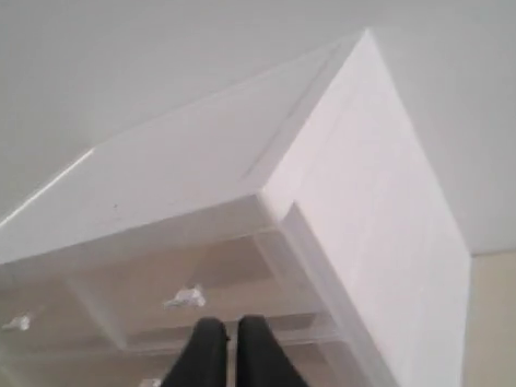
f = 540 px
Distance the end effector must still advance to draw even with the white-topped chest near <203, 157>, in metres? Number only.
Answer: 0.232
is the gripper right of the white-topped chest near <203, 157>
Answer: Yes.
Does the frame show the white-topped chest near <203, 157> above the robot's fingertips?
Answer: Yes.
